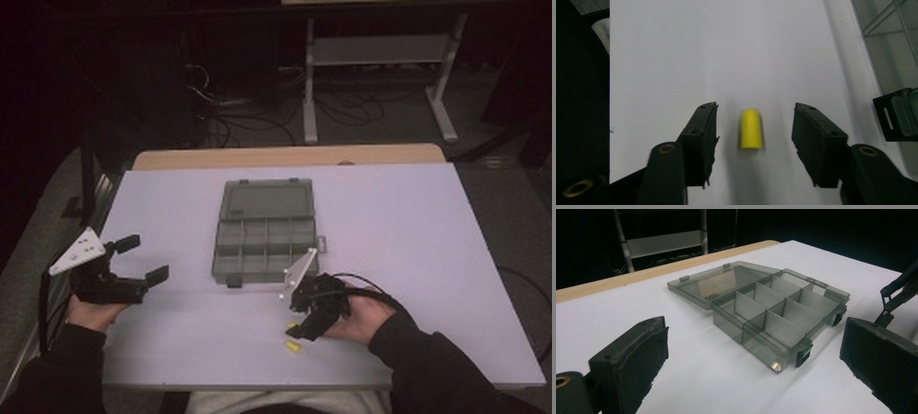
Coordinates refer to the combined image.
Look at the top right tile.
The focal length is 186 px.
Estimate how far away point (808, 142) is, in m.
0.078
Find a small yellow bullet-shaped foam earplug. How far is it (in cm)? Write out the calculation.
Pixel: (751, 128)
Opposite edges: (751, 109), (751, 148)
Span in pixels = 148 - 109 = 39 px
Real span ≈ 2.4 cm
Depth = focal length × real span / span in pixels = 186 × 2.4 / 39 = 11.4 cm
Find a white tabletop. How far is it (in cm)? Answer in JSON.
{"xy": [727, 51], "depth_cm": 13.5}
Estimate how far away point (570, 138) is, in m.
0.146
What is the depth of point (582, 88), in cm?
15.7
